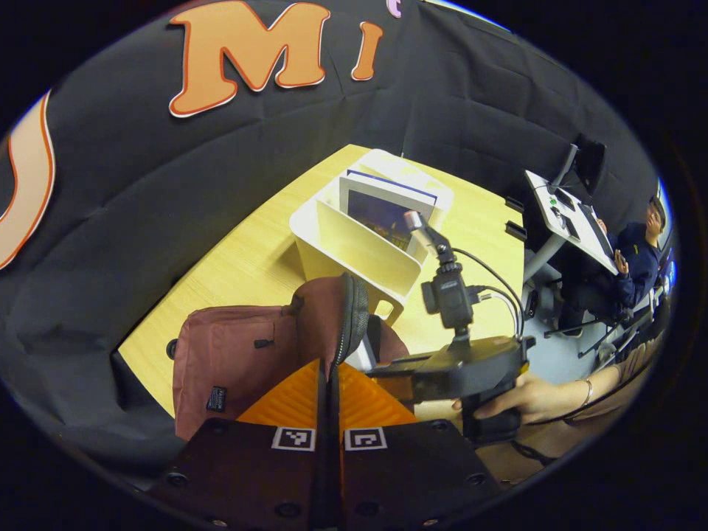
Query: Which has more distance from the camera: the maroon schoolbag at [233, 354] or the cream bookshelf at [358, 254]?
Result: the cream bookshelf
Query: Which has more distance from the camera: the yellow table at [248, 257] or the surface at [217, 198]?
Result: the yellow table at [248, 257]
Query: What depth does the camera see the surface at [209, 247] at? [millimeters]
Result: 520 millimeters
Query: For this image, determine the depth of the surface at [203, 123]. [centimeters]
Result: 26.9 centimeters
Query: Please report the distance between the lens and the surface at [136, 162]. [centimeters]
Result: 19.8 centimeters
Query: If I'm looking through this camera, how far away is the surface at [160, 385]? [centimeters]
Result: 32.2 centimeters
